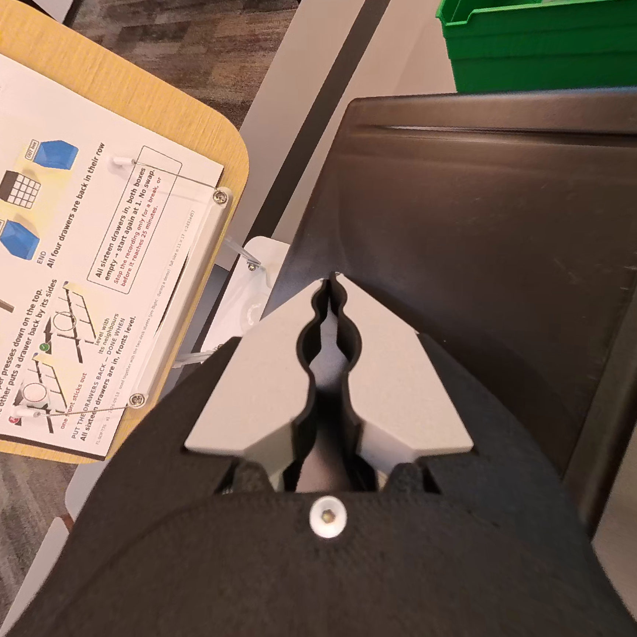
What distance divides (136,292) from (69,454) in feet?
0.501

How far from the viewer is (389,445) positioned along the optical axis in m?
0.066

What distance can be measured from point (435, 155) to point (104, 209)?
0.267m

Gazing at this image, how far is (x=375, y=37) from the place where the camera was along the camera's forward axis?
433 millimetres

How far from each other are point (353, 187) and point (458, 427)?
0.425ft

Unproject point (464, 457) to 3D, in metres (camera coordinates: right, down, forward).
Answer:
(0.031, 0.029, 0.062)

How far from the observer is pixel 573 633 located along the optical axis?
0.125 feet

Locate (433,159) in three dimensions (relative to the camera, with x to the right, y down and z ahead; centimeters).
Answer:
(5.4, -7.5, 13.6)

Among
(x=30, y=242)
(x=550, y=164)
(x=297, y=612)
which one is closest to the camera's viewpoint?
(x=297, y=612)

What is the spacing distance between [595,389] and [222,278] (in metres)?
0.481

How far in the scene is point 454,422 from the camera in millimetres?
68

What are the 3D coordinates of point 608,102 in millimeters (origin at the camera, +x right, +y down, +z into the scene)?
(109, -81, 105)

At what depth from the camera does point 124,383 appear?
27.3cm

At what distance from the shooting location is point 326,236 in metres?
0.158

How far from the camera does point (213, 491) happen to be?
0.190 ft

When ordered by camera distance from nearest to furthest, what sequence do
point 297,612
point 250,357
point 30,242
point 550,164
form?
point 297,612, point 250,357, point 550,164, point 30,242

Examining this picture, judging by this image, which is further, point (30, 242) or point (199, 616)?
point (30, 242)

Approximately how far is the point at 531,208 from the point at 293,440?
0.399 feet

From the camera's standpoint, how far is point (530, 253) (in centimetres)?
10.9

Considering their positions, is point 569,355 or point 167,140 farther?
point 167,140

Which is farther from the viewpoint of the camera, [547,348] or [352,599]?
[547,348]

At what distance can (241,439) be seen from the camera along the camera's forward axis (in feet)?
0.219

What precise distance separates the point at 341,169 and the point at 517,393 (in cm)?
13.6
